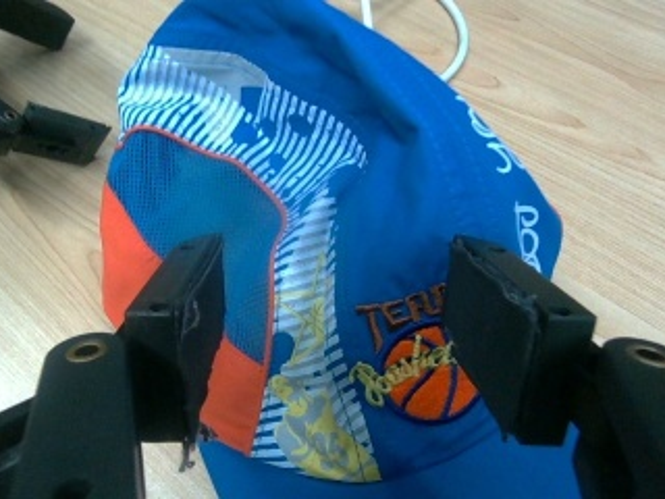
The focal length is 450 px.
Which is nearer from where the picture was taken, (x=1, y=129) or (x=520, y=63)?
(x=1, y=129)

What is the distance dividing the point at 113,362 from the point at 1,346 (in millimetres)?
156

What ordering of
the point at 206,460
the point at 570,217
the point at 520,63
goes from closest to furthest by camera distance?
the point at 206,460, the point at 570,217, the point at 520,63

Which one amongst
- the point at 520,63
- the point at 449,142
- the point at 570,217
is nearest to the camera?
the point at 449,142

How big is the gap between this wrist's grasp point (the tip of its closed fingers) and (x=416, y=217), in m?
0.032

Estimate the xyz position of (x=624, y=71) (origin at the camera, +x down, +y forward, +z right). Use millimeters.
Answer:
(-107, 288, 175)

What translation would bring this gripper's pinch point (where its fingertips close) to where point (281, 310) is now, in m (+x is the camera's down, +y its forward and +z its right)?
(0.013, 0.029, -0.014)

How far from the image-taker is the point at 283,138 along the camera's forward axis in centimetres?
16.3

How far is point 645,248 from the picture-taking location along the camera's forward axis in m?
0.229

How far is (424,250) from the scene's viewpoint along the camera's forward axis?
4.92 inches

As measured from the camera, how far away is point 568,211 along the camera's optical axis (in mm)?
235

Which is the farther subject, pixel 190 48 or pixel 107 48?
pixel 107 48

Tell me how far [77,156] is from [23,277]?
6.2cm

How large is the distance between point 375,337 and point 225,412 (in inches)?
2.33

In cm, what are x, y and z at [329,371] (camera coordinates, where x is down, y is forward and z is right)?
(3.6, 13.5, -0.1)

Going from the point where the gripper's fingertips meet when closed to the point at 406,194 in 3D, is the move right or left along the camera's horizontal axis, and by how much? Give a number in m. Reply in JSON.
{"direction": "right", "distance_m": 0.022}

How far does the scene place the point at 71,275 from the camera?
0.631 ft

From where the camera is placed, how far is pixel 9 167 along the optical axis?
214 millimetres

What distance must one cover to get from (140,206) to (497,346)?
0.141 metres

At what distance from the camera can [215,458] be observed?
0.153 m

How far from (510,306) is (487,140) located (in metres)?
0.067

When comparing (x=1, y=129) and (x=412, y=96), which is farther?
(x=1, y=129)

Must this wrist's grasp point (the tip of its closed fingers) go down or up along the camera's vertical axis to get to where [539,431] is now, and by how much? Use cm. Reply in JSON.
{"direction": "down", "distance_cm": 2.3}

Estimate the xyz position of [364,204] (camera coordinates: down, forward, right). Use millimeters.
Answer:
(-13, 136, 9)

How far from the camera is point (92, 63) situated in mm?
255

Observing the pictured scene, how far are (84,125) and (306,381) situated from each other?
0.158 meters

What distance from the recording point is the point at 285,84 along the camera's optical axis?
0.162 m
